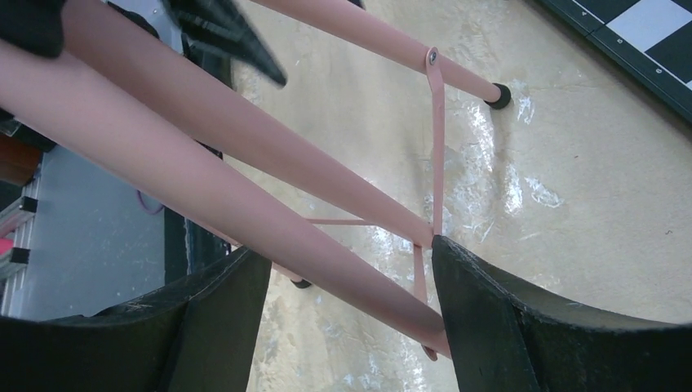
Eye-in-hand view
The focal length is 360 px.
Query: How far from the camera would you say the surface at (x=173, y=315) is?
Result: 0.071 meters
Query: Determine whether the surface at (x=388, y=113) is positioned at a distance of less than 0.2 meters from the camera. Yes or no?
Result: No
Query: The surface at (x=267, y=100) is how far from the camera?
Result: 0.463 meters
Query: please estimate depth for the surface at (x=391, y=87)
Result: 0.371 meters
